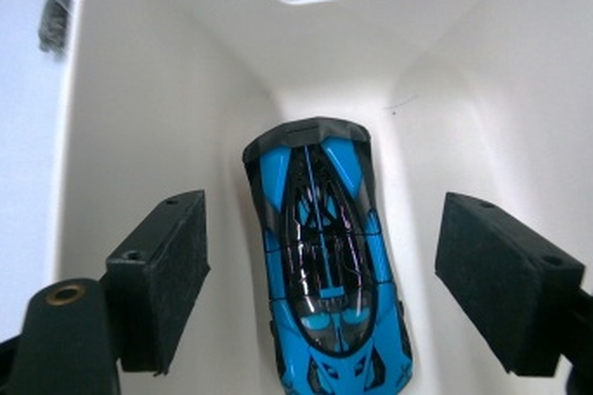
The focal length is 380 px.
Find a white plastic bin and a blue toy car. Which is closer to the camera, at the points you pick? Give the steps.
White plastic bin: pixel (489, 71), depth: about 21.1 cm
Blue toy car: pixel (338, 328), depth: about 18.6 cm
Depths: 18.6 < 21.1
Answer: blue toy car
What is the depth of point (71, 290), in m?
0.066
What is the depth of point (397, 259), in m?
0.219
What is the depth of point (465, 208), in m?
0.088
